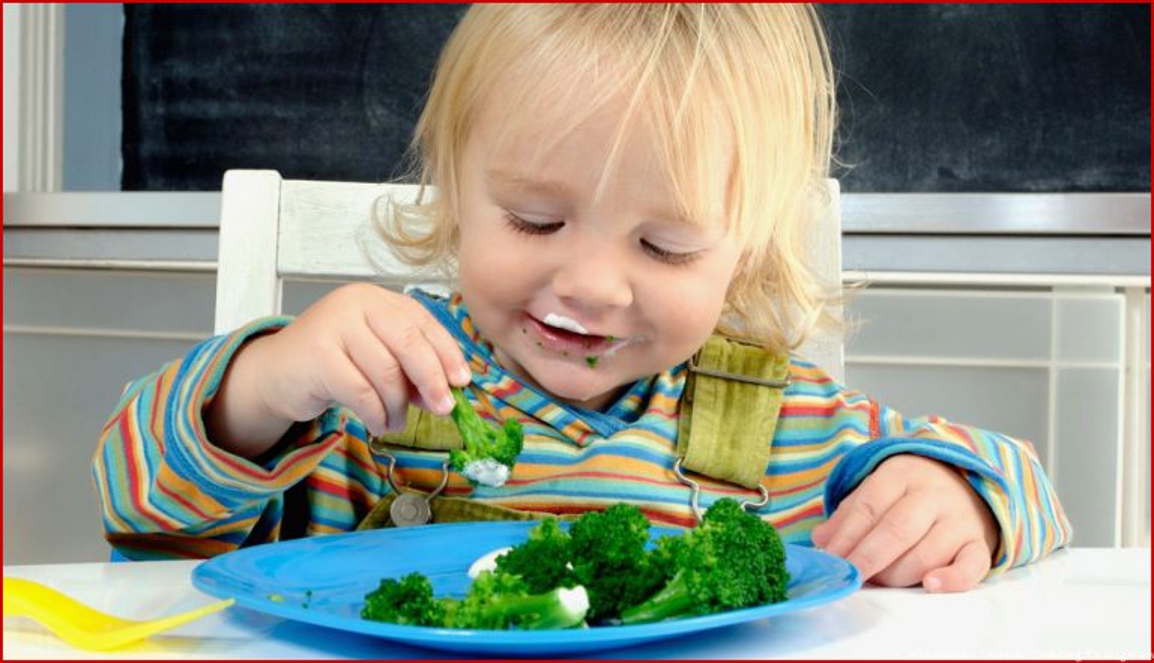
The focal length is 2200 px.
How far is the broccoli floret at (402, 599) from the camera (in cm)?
64.9
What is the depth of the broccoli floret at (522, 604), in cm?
64.5
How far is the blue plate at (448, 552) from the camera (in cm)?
70.8
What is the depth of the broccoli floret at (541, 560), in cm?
67.7
